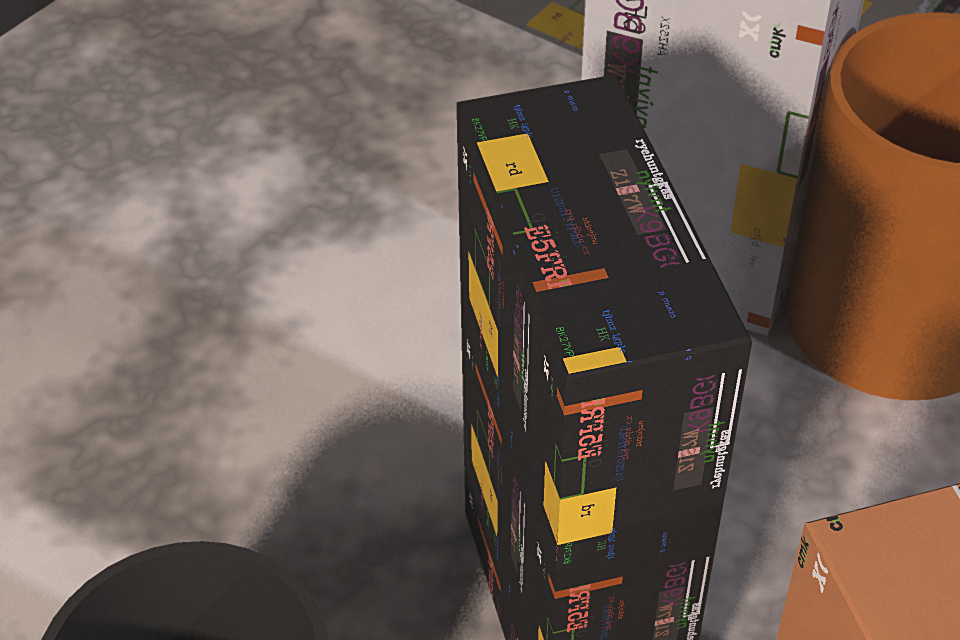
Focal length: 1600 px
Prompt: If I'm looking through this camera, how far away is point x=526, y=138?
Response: It's about 0.369 metres away.

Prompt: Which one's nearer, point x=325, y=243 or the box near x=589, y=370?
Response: I'd say the box near x=589, y=370.

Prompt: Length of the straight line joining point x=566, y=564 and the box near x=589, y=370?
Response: 0.067 metres

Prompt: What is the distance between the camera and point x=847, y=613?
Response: Approximately 0.310 metres.

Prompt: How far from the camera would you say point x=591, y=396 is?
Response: It's about 0.326 metres away.

